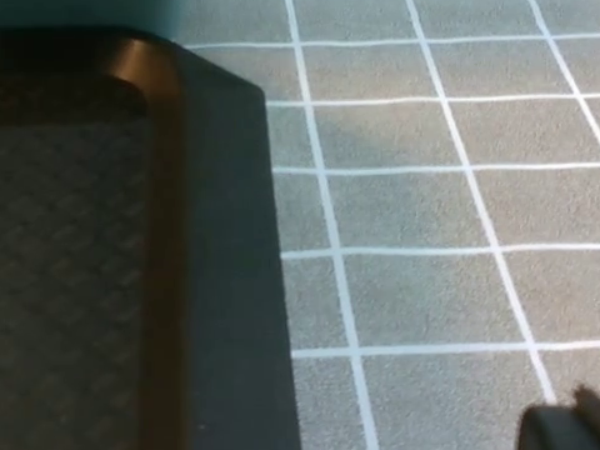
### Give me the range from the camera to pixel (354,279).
35.0 cm

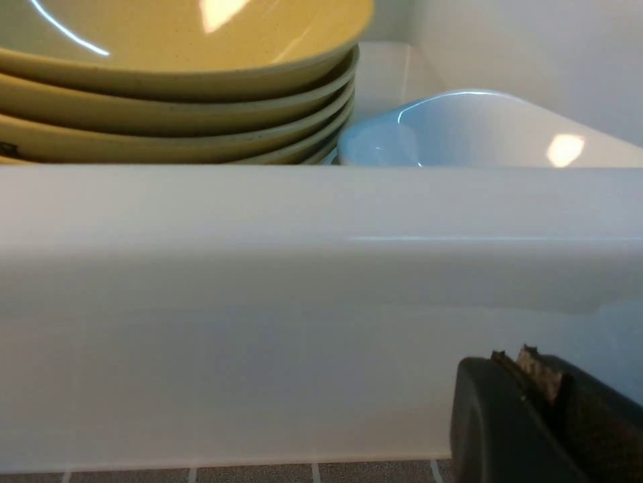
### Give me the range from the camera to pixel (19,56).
18.5 cm

